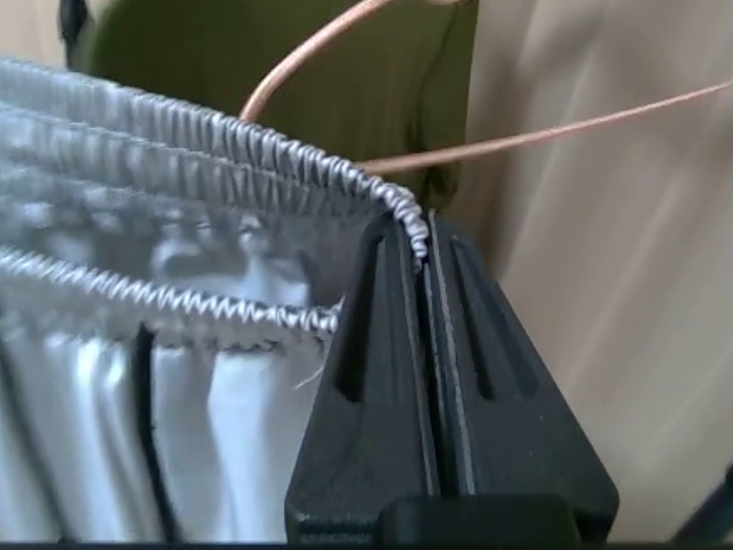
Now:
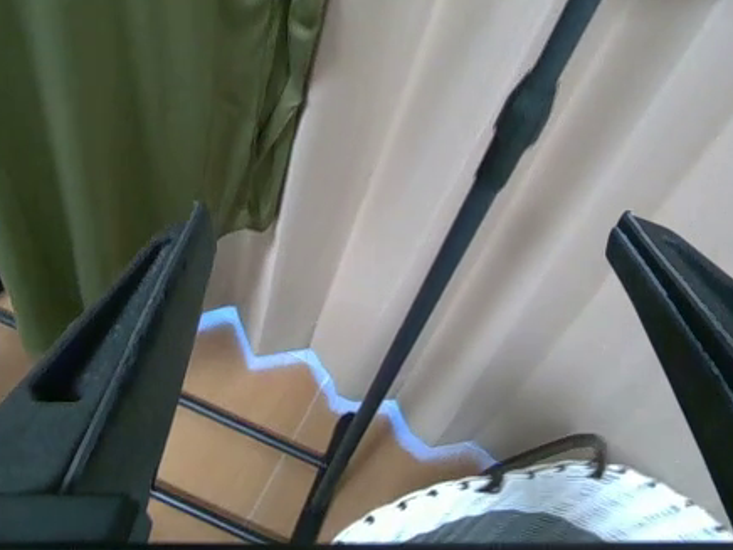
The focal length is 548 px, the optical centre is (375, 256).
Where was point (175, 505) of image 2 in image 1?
out of view
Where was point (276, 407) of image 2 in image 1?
out of view
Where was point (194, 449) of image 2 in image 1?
out of view
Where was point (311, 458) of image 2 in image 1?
out of view
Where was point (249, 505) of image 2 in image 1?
out of view
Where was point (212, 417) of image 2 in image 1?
out of view
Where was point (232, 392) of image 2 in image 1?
out of view
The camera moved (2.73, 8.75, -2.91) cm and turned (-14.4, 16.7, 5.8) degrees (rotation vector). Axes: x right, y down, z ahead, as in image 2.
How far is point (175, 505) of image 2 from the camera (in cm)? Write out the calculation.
Same point in image 1: out of view, so can't triangulate
Depth ≈ 84.0 cm
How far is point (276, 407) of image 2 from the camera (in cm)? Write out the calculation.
Same point in image 1: out of view, so can't triangulate
Depth ≈ 98.9 cm
